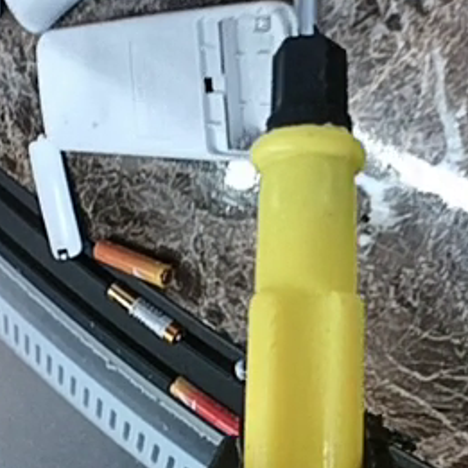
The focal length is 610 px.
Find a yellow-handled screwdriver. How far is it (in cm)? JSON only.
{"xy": [307, 309], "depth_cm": 8.4}
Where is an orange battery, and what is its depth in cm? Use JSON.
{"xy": [112, 255], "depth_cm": 27.2}
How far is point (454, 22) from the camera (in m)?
0.182
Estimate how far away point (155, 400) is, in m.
0.290
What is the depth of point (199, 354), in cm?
27.3
